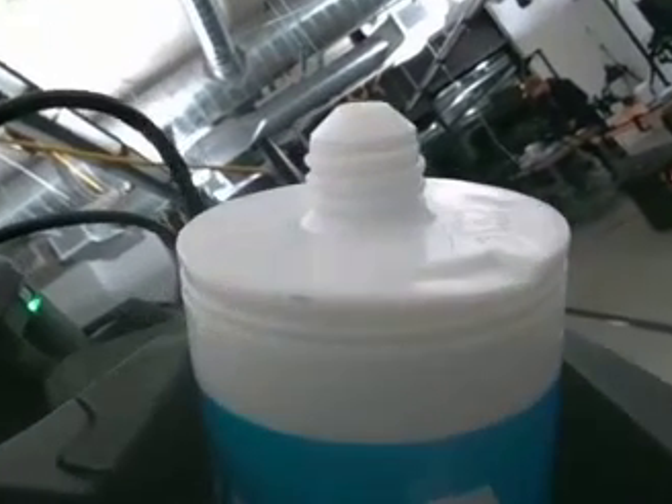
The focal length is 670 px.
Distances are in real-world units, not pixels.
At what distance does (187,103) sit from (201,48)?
47.6 cm

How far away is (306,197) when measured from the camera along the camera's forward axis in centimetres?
9.0

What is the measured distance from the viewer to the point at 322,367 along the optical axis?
6.6 centimetres

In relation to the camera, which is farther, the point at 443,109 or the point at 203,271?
the point at 443,109

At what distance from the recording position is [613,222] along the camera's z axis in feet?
18.005

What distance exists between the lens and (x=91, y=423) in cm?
6.7

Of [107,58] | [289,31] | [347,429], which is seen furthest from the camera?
[289,31]

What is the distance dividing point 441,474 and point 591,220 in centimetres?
610.4

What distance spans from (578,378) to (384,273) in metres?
0.032

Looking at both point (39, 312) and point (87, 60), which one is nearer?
point (39, 312)

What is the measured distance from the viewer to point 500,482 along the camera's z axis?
0.240 ft

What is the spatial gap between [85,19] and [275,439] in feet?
11.202

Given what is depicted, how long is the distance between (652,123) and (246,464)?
511.7cm

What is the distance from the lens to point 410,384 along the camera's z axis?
67 millimetres

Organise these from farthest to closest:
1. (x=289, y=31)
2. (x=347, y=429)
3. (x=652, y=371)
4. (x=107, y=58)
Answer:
(x=289, y=31)
(x=107, y=58)
(x=652, y=371)
(x=347, y=429)

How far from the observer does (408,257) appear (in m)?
0.071

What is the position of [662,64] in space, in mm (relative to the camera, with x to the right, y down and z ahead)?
(2164, -1251, 4490)

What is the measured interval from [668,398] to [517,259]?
0.025 m

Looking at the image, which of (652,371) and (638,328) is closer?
(652,371)

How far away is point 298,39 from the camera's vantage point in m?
4.612

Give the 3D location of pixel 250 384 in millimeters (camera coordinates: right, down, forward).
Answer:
(-9, 14, 71)

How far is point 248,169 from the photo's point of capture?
196.76 inches

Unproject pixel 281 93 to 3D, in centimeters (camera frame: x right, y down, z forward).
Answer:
(-42.8, -122.9, 507.7)
